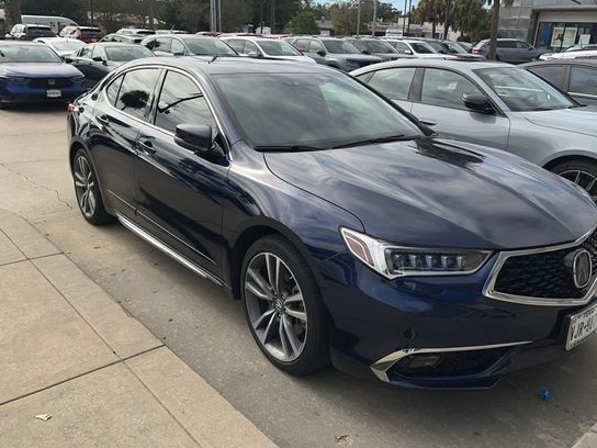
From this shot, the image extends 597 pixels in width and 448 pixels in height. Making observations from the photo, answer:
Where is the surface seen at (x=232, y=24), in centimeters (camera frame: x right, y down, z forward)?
(-676, -2024, 5883)

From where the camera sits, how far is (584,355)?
11.1 ft

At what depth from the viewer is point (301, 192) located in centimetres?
293

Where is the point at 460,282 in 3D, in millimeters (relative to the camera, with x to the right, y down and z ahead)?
(684, 248, 2476)

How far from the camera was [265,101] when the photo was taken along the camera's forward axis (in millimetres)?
3749

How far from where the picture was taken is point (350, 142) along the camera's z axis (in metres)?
3.64

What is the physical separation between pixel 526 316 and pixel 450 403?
2.23ft

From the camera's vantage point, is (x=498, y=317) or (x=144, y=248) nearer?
(x=498, y=317)

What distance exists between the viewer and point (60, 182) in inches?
278

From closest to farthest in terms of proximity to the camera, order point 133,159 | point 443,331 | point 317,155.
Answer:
point 443,331 → point 317,155 → point 133,159

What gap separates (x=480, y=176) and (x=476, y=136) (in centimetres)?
304

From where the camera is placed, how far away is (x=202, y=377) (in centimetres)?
308

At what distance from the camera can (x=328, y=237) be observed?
106 inches

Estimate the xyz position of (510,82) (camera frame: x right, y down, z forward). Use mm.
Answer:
(2287, -1520, 6326)

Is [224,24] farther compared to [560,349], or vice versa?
[224,24]

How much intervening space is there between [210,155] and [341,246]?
3.98 feet

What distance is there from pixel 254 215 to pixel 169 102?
1464 millimetres

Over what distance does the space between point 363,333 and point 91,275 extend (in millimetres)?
2574

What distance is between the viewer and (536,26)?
41242mm

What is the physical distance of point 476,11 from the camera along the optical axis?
5506 cm

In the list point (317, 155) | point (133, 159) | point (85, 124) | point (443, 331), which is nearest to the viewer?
point (443, 331)

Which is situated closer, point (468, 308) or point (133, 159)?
point (468, 308)

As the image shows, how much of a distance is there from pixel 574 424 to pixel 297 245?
1.57 meters
